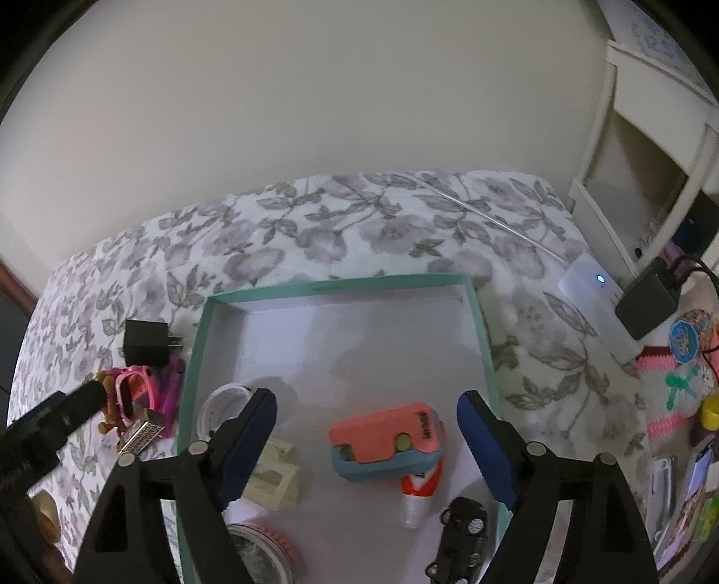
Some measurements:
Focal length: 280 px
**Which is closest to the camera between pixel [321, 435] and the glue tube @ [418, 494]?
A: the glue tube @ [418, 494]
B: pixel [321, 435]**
A

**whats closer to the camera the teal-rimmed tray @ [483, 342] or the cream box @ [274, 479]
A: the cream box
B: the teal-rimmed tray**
A

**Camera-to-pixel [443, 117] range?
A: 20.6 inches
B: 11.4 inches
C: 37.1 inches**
B

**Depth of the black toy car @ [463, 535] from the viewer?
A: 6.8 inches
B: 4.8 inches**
B

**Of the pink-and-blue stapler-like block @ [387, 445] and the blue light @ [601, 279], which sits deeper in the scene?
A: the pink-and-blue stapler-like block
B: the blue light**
B

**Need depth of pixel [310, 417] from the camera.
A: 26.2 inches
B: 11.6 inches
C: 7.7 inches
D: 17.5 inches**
C

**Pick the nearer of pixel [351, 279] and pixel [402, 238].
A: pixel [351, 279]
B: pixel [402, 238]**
A

